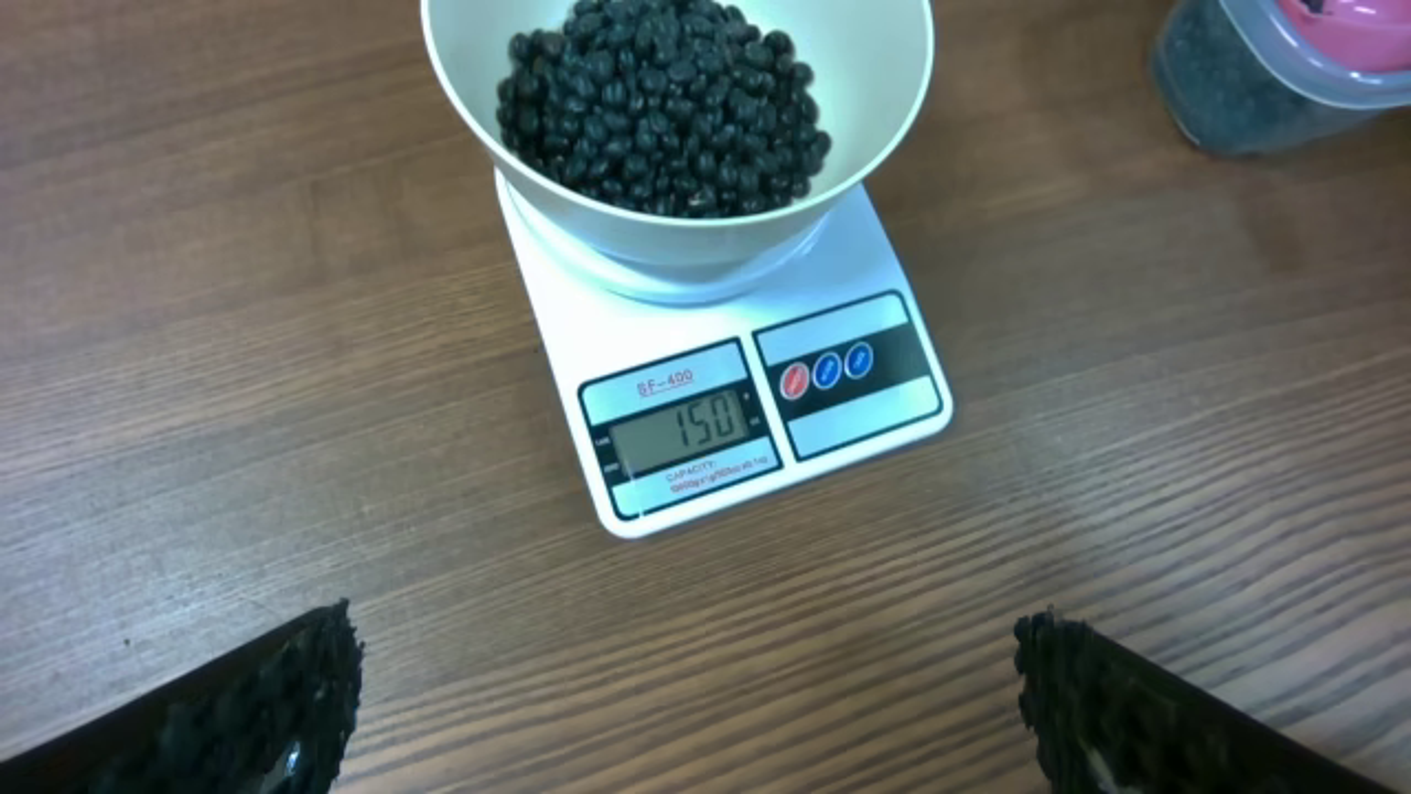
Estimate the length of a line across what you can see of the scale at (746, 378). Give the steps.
Real span ≈ 15.1 cm
Edge pixels: (552, 361), (895, 251)
Apparent span = √((895 − 552)² + (361 − 251)²) = 360 px
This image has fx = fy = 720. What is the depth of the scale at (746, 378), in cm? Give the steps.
Depth = focal length × real span ÷ apparent span = 720 × 15.1 ÷ 360 = 30.2 cm
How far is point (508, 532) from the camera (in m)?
0.279
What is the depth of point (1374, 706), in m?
0.296
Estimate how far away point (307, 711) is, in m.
0.084
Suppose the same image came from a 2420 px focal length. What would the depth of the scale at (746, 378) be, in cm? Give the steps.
Depth = focal length × real span ÷ apparent span = 2420 × 15.1 ÷ 360 = 101.5 cm
